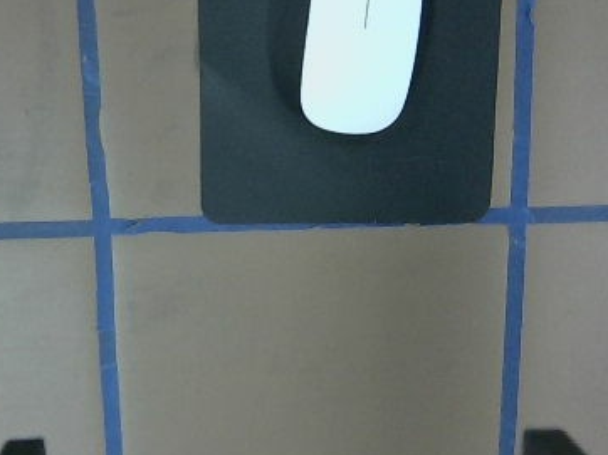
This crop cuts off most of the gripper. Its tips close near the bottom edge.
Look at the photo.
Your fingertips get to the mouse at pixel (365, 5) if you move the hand 2.4 inches right, 4.5 inches up and 10.0 inches forward.
